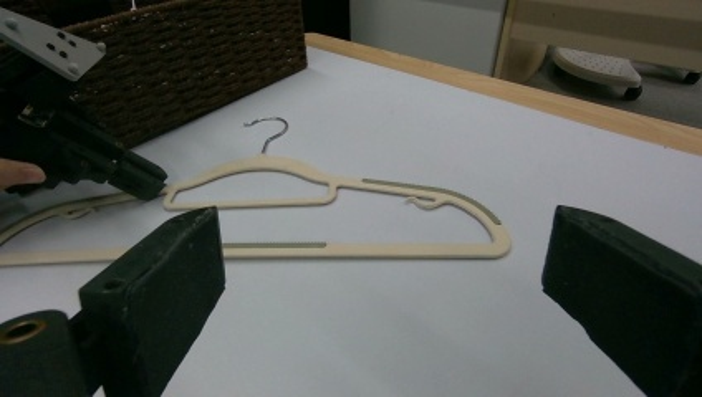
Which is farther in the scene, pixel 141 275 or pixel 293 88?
pixel 293 88

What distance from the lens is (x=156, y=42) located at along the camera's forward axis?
14.23 inches

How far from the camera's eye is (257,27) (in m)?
0.435

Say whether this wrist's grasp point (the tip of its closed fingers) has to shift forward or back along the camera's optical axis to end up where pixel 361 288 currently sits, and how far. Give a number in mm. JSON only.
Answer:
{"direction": "forward", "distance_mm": 128}

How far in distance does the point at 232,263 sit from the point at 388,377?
135 mm

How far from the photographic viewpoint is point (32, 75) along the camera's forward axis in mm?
247

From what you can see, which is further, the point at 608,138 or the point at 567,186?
the point at 608,138

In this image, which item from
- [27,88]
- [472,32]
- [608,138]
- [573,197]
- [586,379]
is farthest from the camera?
[472,32]

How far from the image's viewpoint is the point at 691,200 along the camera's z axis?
0.280m

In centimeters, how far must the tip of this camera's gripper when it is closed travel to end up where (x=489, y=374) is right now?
13.9

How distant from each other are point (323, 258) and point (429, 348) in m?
0.095

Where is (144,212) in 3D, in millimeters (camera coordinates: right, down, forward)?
(-179, 13, 311)

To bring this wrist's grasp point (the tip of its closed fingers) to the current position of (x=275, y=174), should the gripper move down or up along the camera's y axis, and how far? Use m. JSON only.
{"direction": "up", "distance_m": 0.029}

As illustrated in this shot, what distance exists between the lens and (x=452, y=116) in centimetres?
39.7

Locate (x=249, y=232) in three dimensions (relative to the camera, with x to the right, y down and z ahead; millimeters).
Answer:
(-80, 27, 285)

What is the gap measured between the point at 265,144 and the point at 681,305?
1.164ft

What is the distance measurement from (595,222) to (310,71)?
483 millimetres

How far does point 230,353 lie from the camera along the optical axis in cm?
21.3

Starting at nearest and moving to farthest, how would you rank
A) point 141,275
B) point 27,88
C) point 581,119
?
1. point 141,275
2. point 27,88
3. point 581,119

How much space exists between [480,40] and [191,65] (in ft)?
4.270

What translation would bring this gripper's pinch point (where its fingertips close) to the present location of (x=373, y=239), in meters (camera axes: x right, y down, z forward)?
(0.008, 0.024, 0.160)

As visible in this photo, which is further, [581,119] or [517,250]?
[581,119]

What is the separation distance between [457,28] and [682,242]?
54.04 inches

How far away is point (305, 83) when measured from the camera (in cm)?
48.6

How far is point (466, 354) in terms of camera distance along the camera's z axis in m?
0.204

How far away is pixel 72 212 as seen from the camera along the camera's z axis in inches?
12.41

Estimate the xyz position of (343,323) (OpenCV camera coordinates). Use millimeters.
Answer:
(-4, 78, 223)
